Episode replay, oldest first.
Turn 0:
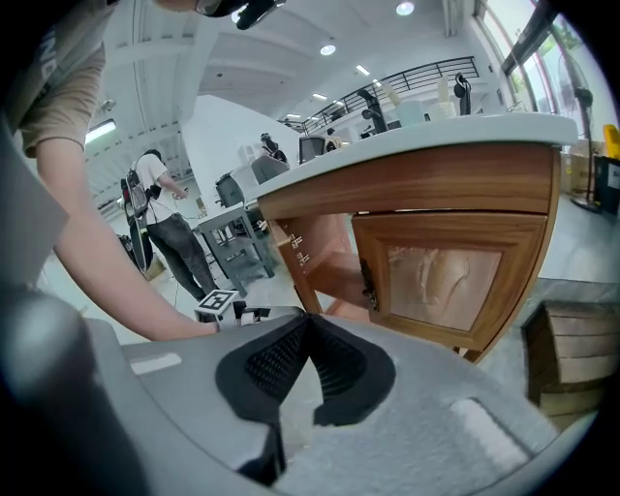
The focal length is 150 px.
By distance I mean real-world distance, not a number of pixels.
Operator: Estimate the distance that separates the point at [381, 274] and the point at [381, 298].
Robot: Approx. 0.059 meters.
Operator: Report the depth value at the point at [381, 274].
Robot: Approx. 0.244 meters.
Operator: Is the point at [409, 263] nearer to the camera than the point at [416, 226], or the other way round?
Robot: The point at [416, 226].
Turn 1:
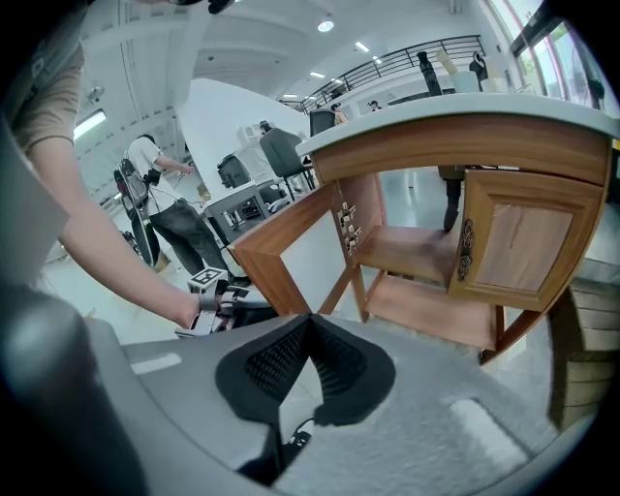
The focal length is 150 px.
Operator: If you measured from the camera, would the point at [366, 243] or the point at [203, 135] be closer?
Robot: The point at [366, 243].
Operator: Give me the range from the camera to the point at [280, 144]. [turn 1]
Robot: Approx. 1.055 meters.
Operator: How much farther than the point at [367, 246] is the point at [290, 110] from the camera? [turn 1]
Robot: Approx. 3.056 meters.
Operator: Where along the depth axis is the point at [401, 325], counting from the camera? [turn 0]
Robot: Approx. 0.272 meters.
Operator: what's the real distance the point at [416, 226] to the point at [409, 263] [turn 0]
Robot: Approx. 0.067 meters.
